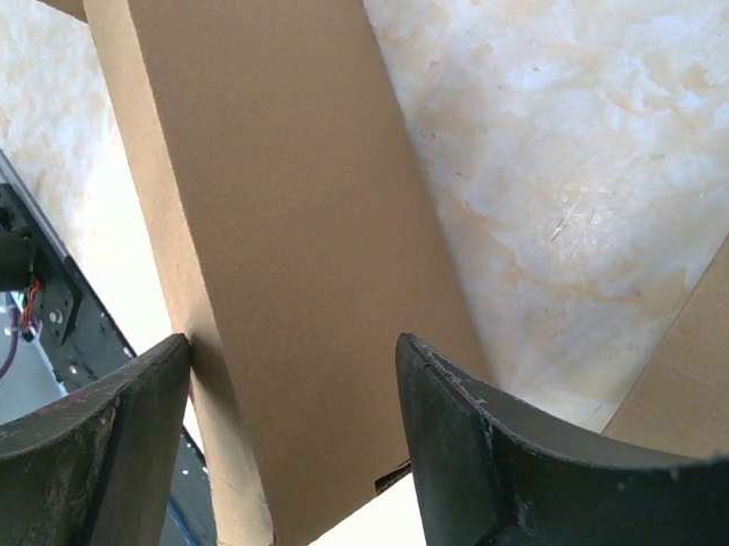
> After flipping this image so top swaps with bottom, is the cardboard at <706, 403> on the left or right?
right
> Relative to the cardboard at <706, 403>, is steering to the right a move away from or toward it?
toward
